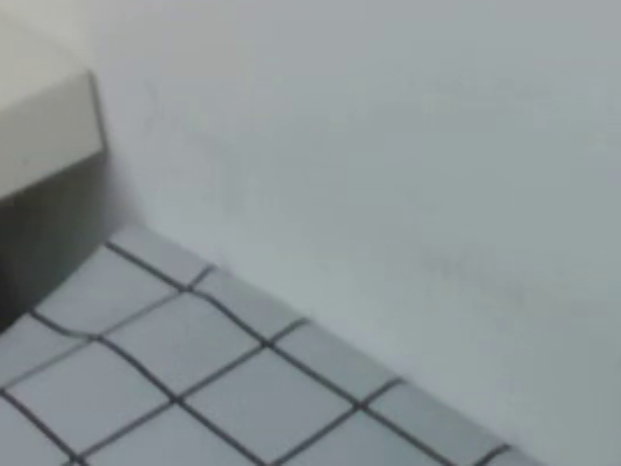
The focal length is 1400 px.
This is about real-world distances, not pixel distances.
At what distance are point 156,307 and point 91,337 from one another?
25 millimetres

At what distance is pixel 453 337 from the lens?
0.412 meters

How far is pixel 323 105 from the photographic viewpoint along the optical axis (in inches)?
16.25

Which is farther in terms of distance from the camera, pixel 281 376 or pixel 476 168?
pixel 281 376

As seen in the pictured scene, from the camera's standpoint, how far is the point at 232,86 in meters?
0.444

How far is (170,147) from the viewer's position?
0.489m

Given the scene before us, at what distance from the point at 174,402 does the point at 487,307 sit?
4.44 inches

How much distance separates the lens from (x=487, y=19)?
347 millimetres

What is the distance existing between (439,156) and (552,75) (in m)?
0.053

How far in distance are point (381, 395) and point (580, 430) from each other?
76 millimetres

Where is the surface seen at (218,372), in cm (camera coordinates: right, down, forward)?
(-3.0, 4.5, 45.7)

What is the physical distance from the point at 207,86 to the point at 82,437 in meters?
0.117

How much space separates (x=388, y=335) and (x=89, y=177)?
0.156 meters

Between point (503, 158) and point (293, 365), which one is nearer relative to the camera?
point (503, 158)

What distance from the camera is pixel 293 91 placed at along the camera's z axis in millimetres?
422

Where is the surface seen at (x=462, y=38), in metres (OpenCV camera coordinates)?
(0.038, -0.048, 0.356)

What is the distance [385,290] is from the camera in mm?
429

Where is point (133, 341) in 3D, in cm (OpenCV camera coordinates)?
(-5.9, 3.7, 47.3)

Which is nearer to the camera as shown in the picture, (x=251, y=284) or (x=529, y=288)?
(x=529, y=288)

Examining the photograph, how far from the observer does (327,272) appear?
449 mm

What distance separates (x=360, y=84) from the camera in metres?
0.395
